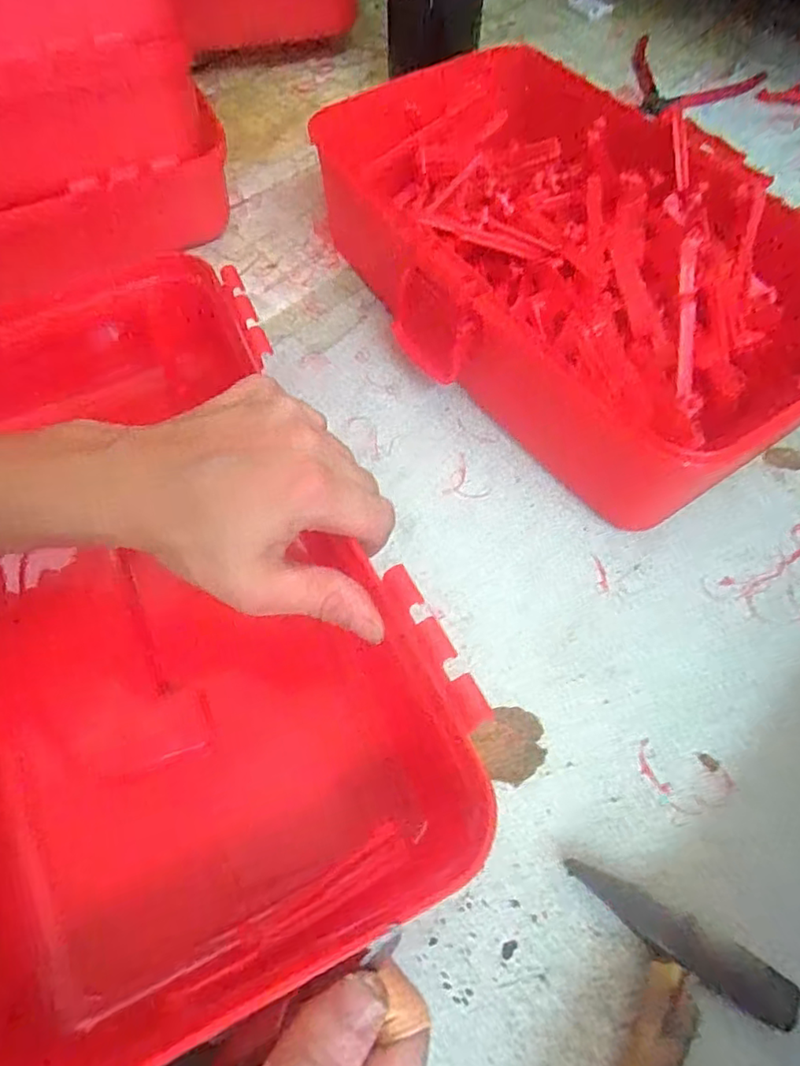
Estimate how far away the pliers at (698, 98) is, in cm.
57.1
